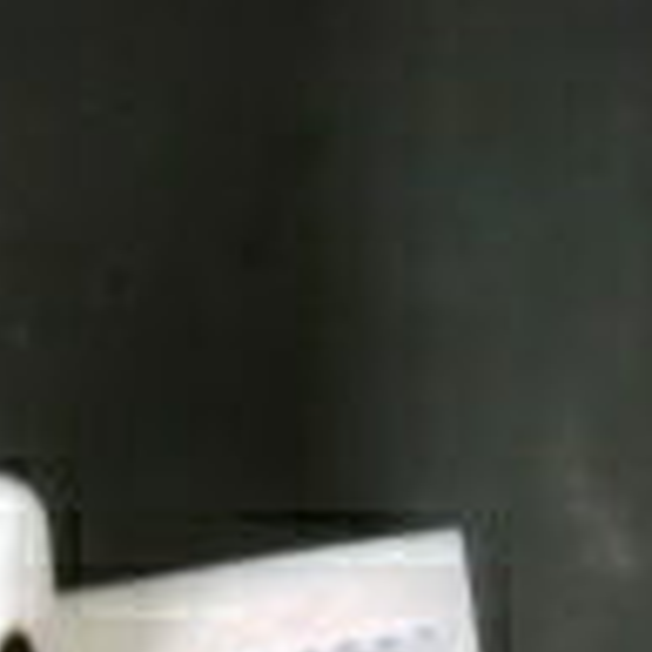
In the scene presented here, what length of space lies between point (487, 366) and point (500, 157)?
0.87 inches

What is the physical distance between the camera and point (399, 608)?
14.2cm

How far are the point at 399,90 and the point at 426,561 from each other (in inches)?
2.00

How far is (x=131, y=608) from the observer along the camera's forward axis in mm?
146

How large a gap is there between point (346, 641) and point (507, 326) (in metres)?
0.06

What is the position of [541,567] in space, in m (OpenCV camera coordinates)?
(0.040, 0.025, 0.198)

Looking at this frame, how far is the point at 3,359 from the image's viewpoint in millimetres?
187

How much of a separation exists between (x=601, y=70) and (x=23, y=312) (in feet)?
0.33

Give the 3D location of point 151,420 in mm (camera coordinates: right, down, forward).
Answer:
(-30, 9, 190)

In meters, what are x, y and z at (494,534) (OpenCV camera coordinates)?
(0.031, 0.022, 0.197)

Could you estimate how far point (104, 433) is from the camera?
190 mm

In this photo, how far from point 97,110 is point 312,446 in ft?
0.16

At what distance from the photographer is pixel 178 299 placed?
185mm

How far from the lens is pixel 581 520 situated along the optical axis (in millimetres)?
196

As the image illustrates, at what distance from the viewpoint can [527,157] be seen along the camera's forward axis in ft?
0.59

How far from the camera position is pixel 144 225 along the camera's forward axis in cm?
18.2

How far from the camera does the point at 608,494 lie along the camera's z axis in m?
0.20
